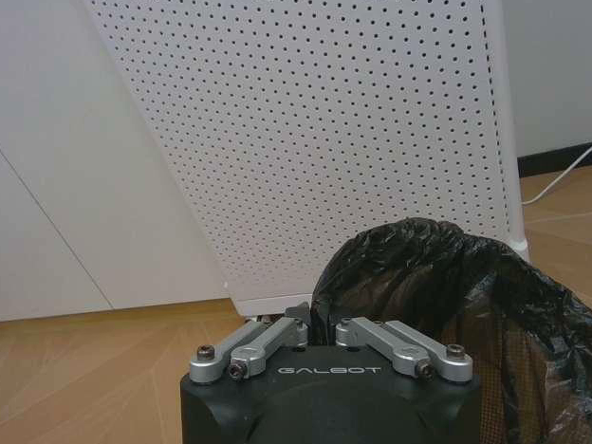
1. From the camera, how far is the spot at x=146, y=409? Give it in inches.
About 28.5 inches.
2. Which one's nearer, the spot at x=372, y=155 or the spot at x=102, y=409?
The spot at x=372, y=155.
3. How far apart are the spot at x=275, y=116 and the spot at x=445, y=85 in real space, point to point? Give it in inches.
About 9.2 inches.
4. Can you tell how far the spot at x=445, y=85 is from the camera? Give it in inches.
About 18.6 inches.
5. So how far away from us is the spot at x=275, y=116 in this picture? Give it in inches.
About 21.7 inches.
6. i need the depth for the spot at x=162, y=315
Give it in inches.
About 39.7 inches.
